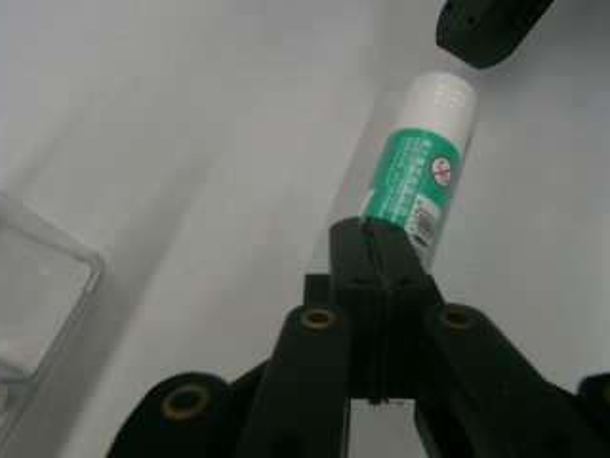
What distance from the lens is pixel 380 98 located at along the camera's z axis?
0.543 feet

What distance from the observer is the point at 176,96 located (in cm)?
17.0

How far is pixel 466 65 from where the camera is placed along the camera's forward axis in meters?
0.170

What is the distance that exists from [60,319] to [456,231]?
13.6 cm

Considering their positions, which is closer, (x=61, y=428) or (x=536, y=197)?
(x=61, y=428)

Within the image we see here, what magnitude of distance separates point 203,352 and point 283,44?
130 millimetres

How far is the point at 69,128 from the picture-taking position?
16.6 centimetres

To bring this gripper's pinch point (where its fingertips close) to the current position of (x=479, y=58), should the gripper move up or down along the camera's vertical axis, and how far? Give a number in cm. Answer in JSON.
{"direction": "up", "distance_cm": 6.2}

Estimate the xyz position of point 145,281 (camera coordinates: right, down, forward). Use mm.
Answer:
(-53, 18, 140)

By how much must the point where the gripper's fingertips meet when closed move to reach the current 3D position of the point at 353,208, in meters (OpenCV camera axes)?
(0.003, -0.014, 0.036)

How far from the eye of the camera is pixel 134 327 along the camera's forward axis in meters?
0.134

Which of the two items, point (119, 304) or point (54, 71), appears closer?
point (119, 304)

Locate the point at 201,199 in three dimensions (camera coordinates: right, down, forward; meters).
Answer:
(-0.038, -0.011, 0.151)

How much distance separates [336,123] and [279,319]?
79mm

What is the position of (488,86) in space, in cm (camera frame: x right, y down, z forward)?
(7.5, -5.8, 16.5)

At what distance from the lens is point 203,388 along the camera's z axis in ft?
0.197

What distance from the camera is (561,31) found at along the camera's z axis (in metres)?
0.175

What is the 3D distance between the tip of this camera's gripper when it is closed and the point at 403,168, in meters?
0.027

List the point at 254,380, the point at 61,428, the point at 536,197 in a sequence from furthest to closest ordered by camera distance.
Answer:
the point at 536,197 > the point at 61,428 > the point at 254,380

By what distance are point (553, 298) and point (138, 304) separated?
13.6cm

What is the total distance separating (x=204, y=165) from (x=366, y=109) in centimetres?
6.7

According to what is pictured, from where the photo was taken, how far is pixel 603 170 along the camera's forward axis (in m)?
0.148

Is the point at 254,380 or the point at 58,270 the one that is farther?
the point at 58,270

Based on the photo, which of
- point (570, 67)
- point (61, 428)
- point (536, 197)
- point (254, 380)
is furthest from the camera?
point (570, 67)

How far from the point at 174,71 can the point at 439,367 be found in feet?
0.528

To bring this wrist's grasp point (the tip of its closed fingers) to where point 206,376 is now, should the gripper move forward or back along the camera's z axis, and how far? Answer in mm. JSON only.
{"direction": "back", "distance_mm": 50}

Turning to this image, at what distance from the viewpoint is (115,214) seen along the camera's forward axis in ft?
0.494
